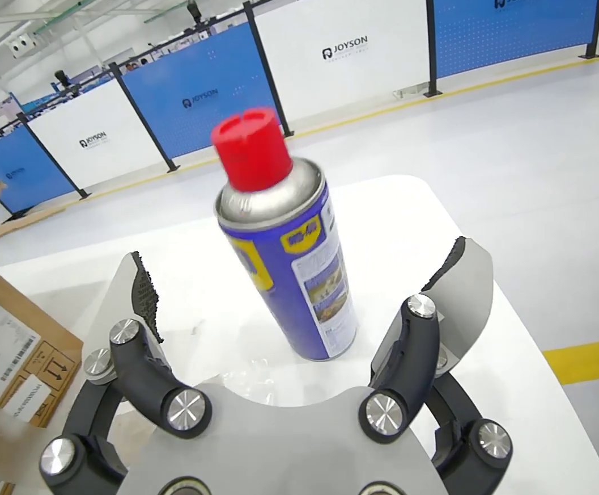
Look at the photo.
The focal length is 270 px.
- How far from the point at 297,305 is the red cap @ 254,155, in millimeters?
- 100 millimeters
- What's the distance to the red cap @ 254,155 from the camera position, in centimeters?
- 13 centimeters
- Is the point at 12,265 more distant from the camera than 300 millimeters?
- yes
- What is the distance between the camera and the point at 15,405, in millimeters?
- 235 millimeters
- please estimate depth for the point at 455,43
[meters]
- 2.16 meters
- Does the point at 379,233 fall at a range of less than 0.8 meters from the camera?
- yes
